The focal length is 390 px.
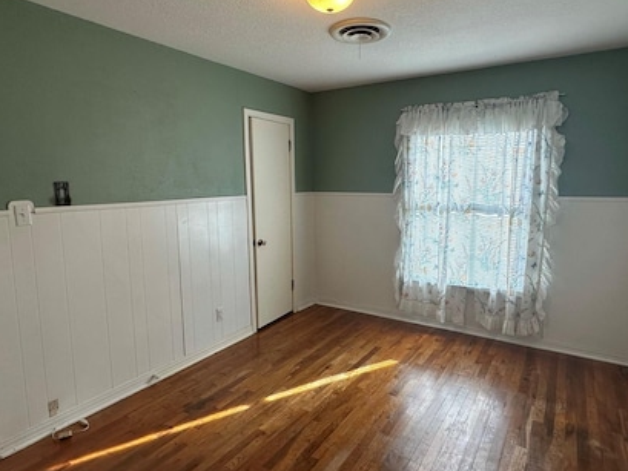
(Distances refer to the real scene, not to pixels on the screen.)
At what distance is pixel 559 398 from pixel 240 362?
2293 millimetres

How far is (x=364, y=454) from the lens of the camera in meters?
2.10

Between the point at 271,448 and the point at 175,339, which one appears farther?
the point at 175,339

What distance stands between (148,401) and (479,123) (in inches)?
130

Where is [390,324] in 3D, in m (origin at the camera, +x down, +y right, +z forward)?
(0.89, 0.78, 3.95)

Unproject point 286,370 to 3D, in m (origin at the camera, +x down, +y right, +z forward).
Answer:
(1.03, -0.21, 3.03)

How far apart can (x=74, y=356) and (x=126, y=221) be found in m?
0.88

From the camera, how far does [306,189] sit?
4.39 m

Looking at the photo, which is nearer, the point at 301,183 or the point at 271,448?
the point at 271,448

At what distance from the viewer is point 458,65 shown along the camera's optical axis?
3.24m

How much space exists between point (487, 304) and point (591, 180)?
1.31 metres

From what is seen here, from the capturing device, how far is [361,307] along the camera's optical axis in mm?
4328

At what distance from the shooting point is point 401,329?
3822 millimetres

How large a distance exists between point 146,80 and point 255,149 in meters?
1.15

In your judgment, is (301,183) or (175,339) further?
(301,183)

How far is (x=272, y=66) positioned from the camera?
3.31m

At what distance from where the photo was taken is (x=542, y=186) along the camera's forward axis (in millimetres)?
3087

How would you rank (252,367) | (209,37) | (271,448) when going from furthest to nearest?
(252,367) → (209,37) → (271,448)

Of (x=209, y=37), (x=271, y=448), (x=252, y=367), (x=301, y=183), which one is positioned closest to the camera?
(x=271, y=448)

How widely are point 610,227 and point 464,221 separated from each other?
1069 mm

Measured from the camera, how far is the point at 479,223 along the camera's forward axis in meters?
3.40

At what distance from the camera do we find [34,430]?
2.27 meters

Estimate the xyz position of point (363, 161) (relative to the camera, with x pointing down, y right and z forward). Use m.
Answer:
(-0.78, 0.52, 4.09)
